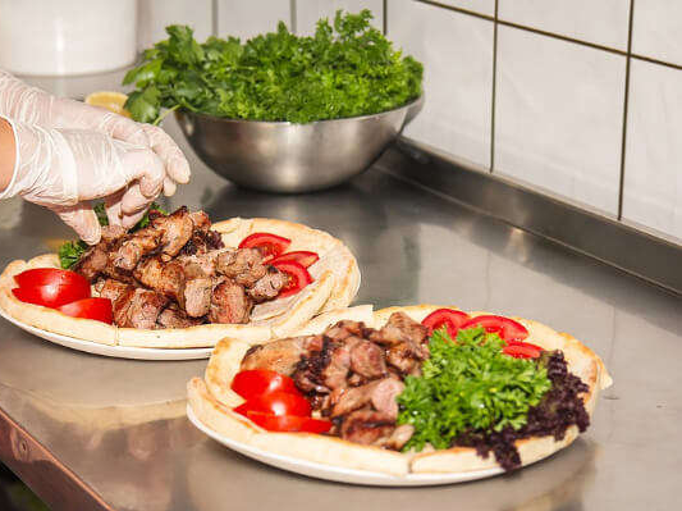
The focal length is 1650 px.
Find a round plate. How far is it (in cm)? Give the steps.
Pixel: (335, 469)
Edges: (192, 423), (502, 471)
Span in pixels = √((502 − 192)² + (471 − 423)²) = 314 px
True span ≈ 23.3 cm
Distance from the camera = focal length × true span ÷ span in pixels = 1650 × 23.3 ÷ 314 = 122.4 cm
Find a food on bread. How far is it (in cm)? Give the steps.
Pixel: (407, 391)
Edges: (188, 395), (607, 383)
Span in pixels = √((607 − 188)² + (395 − 383)²) = 419 px
True span ≈ 31.7 cm
Distance from the camera = focal length × true span ÷ span in pixels = 1650 × 31.7 ÷ 419 = 124.8 cm
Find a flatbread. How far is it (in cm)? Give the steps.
Pixel: (372, 459)
Edges: (192, 409), (610, 382)
Span in pixels = √((610 − 192)² + (409 − 382)²) = 419 px
True span ≈ 31.8 cm
Distance from the camera = focal length × true span ÷ span in pixels = 1650 × 31.8 ÷ 419 = 125.2 cm
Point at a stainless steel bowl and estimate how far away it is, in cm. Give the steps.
Pixel: (293, 147)
Edges: (196, 150), (393, 140)
Span in pixels = √((393 − 196)² + (150 − 140)²) = 197 px
True span ≈ 22.0 cm
Distance from the camera = focal length × true span ÷ span in pixels = 1650 × 22.0 ÷ 197 = 184.3 cm
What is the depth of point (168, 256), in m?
1.565
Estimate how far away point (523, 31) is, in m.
1.743
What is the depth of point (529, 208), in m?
1.760
